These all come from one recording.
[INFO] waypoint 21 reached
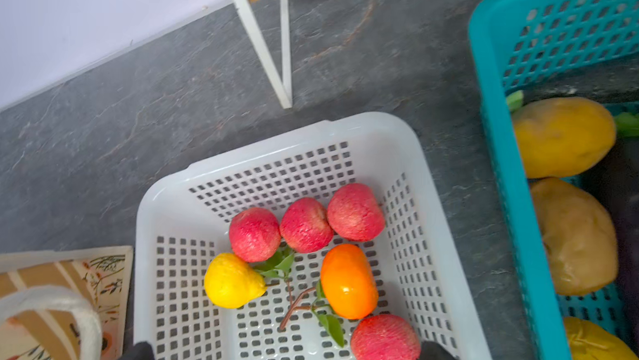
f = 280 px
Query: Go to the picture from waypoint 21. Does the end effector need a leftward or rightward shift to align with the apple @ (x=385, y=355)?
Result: right
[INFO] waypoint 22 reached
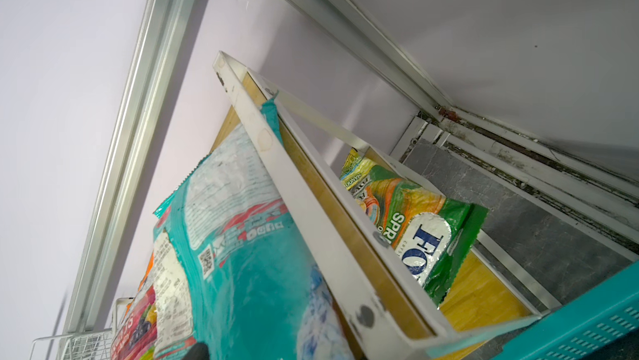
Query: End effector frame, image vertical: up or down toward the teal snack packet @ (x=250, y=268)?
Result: up
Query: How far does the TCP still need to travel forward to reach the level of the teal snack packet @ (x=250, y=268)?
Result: approx. 25 mm
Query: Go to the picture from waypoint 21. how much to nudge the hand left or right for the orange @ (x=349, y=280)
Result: 57 mm right
